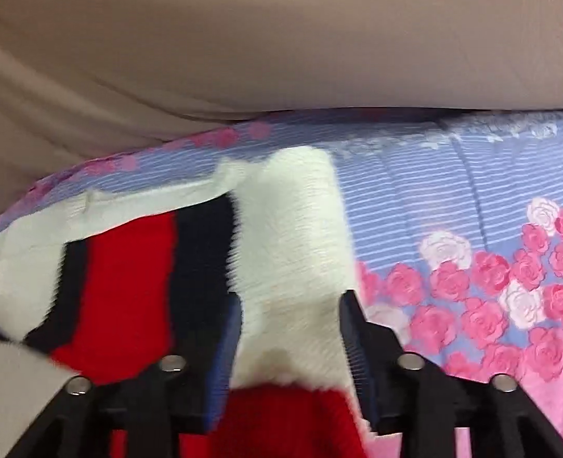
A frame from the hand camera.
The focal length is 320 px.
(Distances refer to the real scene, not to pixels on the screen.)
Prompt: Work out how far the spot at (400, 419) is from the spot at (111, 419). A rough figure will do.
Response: 7 cm

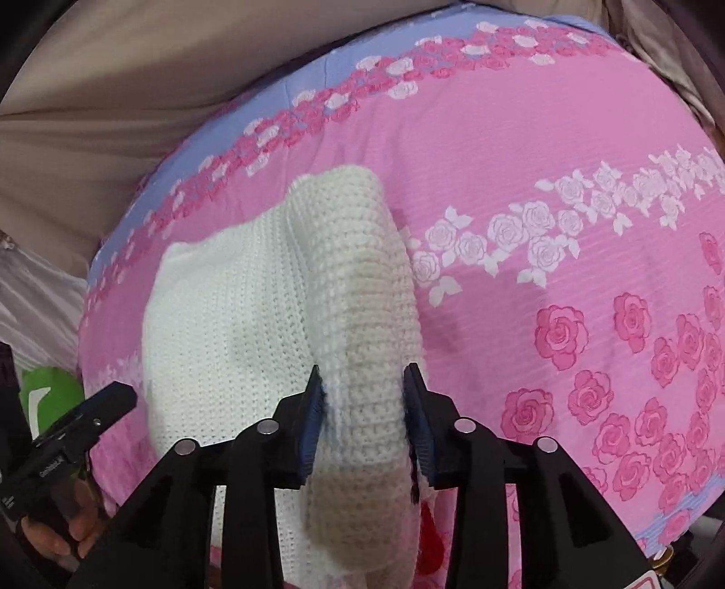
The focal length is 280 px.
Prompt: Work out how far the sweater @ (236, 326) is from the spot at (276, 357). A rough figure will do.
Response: 3 cm

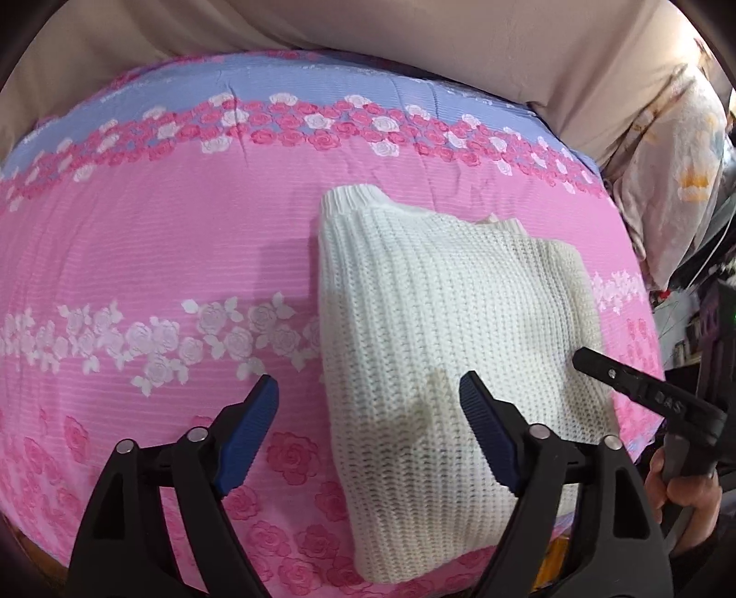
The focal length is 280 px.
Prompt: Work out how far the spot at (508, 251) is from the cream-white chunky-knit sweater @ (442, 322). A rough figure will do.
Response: 10 cm

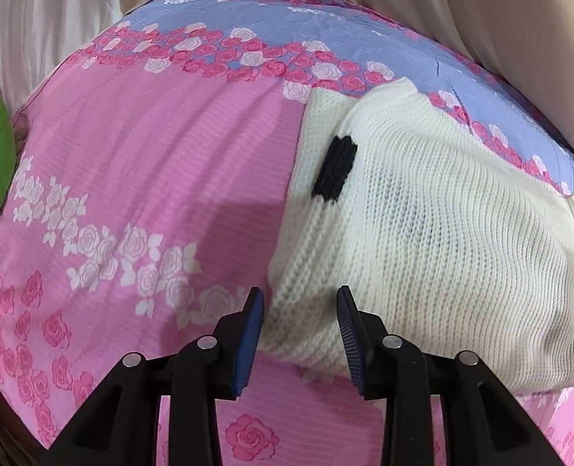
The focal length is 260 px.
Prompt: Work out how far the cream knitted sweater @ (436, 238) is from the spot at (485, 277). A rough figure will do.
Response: 5 cm

